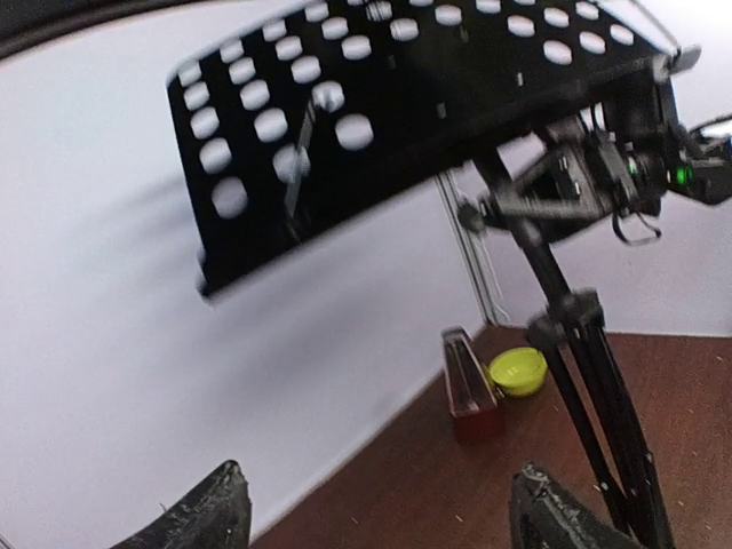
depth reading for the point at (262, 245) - 195 mm.
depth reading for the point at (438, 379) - 858 mm.
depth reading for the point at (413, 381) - 873 mm.
